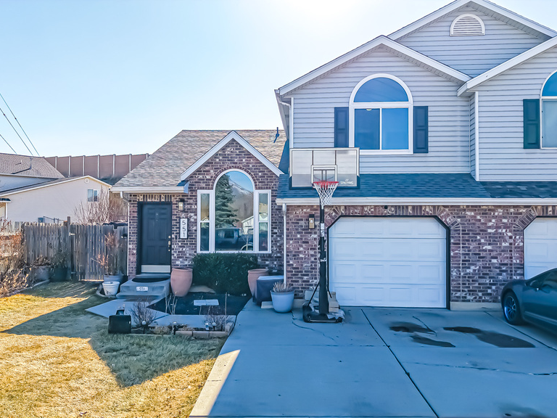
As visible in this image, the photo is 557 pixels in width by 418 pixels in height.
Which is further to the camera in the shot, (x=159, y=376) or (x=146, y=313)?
(x=146, y=313)

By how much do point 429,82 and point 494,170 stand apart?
2795 millimetres

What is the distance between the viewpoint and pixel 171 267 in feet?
37.8

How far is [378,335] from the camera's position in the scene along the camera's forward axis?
719 cm

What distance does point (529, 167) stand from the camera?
9.81 meters

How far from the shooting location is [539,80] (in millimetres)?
9808

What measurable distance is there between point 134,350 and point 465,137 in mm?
9180

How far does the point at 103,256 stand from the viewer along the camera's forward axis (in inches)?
467

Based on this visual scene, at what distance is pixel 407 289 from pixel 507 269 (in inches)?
89.6

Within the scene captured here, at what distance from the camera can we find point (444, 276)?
9335 mm

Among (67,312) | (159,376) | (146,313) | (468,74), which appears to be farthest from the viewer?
(468,74)

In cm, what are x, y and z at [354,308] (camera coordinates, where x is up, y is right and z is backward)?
(-237, 181, -935)

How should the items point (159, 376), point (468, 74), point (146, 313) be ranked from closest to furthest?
point (159, 376) < point (146, 313) < point (468, 74)

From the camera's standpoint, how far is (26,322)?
7949 mm

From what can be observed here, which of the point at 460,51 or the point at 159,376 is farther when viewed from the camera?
the point at 460,51

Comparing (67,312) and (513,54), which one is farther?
(513,54)

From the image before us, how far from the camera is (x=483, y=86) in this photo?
32.4 ft

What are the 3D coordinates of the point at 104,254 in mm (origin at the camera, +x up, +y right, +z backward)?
(-1471, -5627, -12606)

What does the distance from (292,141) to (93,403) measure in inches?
298

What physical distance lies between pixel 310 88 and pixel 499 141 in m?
4.97

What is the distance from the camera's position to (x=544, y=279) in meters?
7.36

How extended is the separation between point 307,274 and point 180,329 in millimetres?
3347

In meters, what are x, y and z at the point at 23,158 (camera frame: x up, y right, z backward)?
(4.39, -22.26, -33.93)
